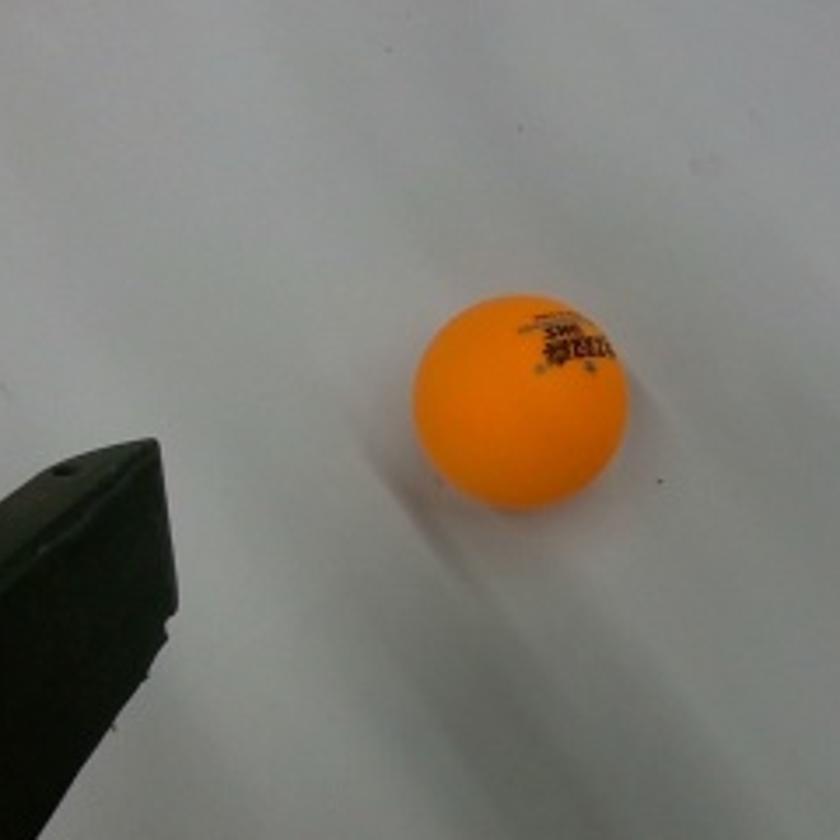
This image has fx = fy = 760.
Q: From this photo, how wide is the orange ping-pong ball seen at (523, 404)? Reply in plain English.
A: A gripper closing on the orange ping-pong ball seen at (523, 404) needs an opening of about 1.5 inches.
